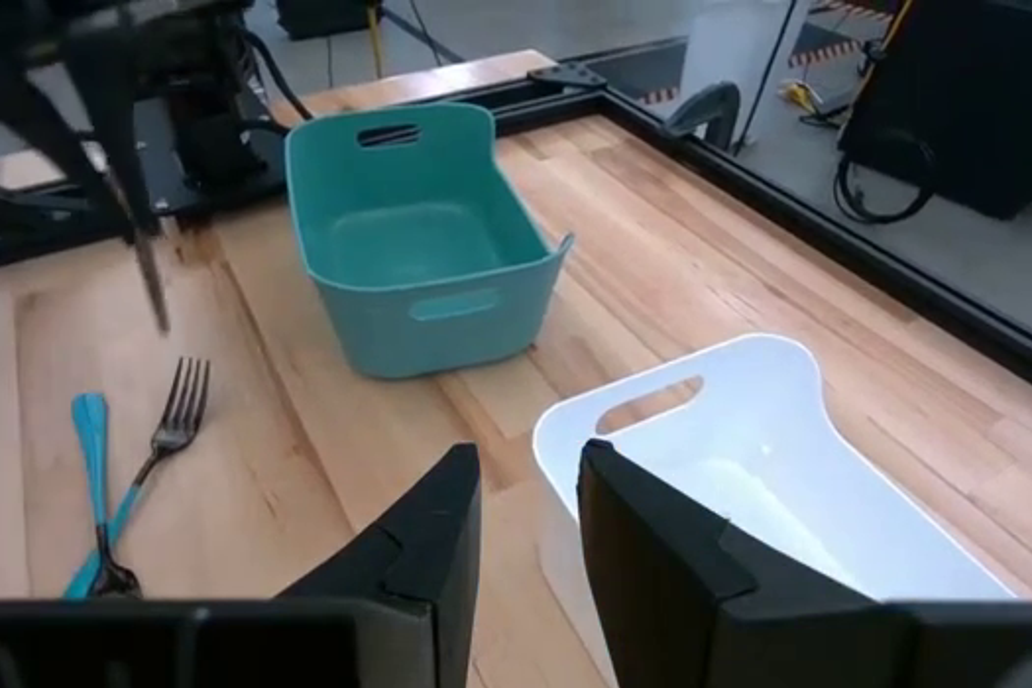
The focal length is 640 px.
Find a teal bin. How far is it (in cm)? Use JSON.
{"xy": [411, 254], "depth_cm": 46.2}
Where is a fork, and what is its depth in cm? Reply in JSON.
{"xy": [175, 433], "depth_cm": 34.2}
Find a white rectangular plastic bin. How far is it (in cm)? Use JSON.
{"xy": [747, 449], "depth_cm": 32.1}
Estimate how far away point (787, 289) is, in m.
0.440
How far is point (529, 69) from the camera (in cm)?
70.1
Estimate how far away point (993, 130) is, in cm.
188.4
